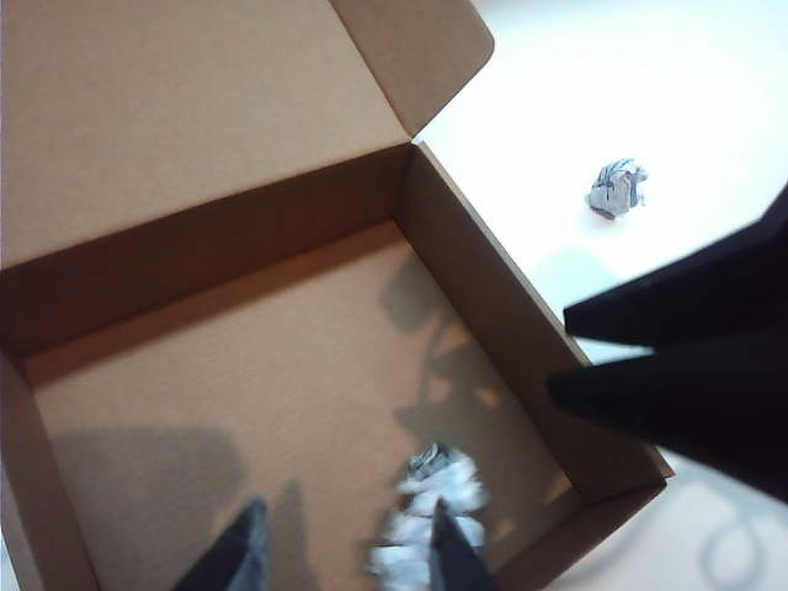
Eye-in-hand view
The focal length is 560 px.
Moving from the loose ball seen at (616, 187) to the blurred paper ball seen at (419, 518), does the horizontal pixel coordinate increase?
no

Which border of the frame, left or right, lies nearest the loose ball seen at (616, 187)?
right

